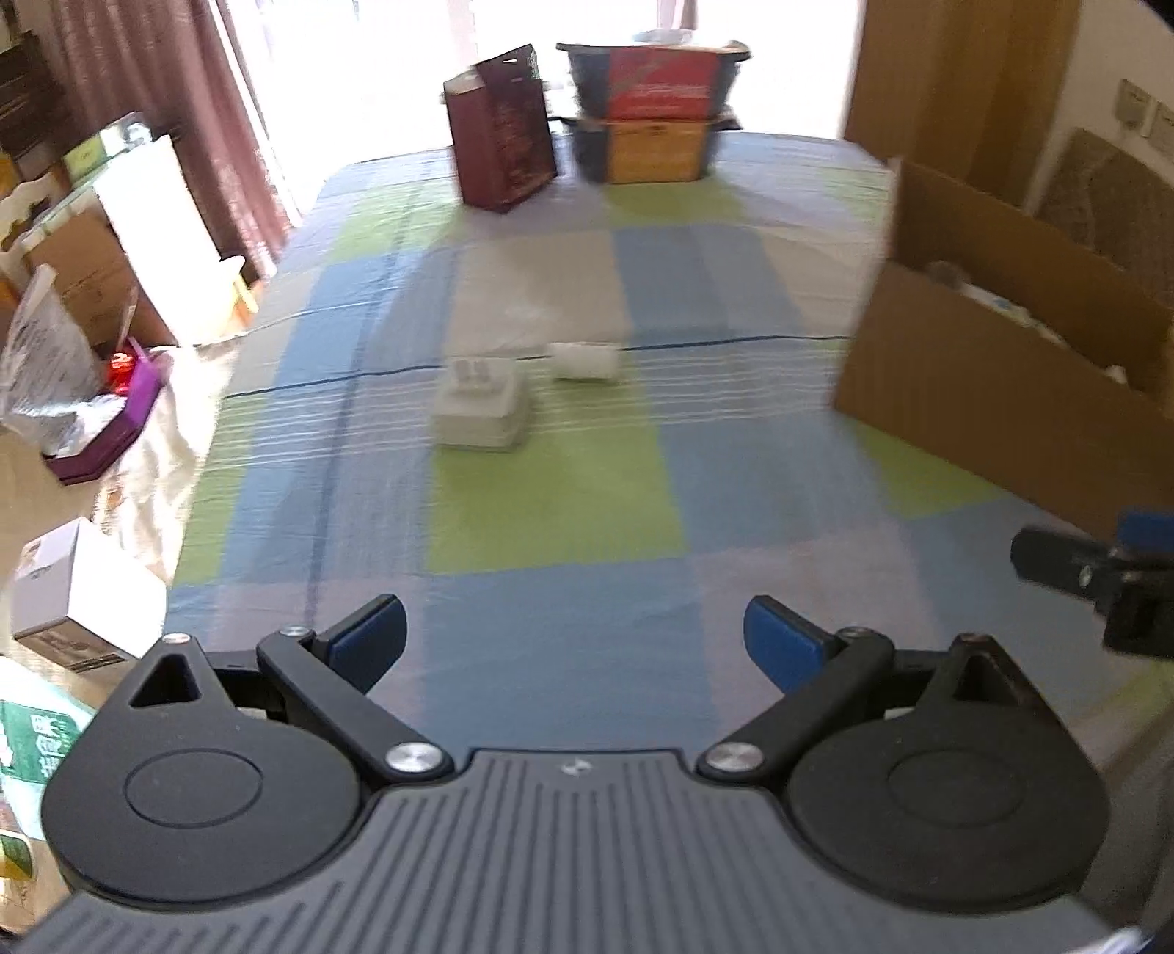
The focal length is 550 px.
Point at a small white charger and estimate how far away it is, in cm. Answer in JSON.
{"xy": [585, 362], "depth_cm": 36.8}
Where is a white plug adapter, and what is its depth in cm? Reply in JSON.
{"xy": [483, 406], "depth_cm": 33.4}
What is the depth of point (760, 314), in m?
0.419
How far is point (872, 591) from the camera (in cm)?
27.7
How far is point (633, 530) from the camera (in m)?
0.311
